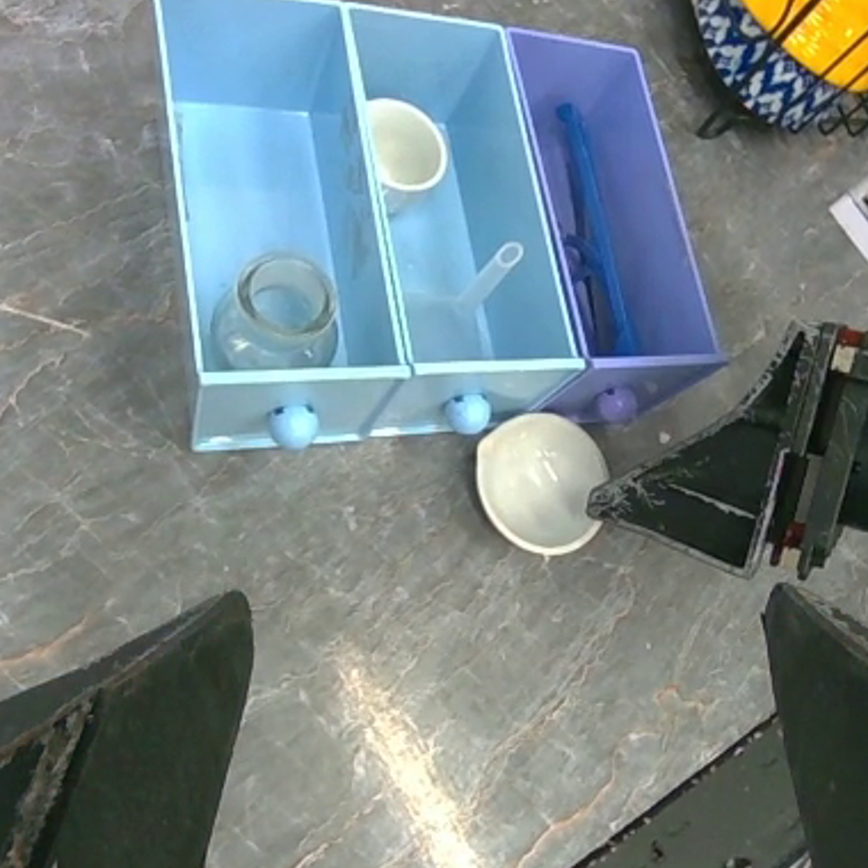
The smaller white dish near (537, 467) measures 6.2 centimetres across.
